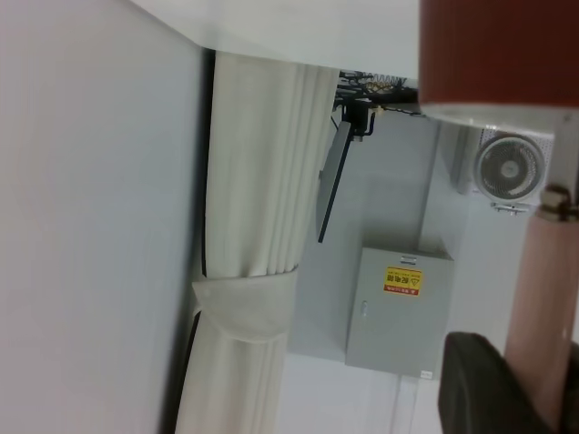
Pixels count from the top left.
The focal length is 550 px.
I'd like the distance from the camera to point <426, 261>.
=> 104.2 in
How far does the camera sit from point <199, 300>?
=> 32.3 in
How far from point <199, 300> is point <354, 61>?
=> 16.3 in
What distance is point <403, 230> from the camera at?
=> 106.0 in
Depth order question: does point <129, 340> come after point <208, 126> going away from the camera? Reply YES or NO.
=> NO
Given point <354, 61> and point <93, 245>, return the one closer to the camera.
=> point <93, 245>
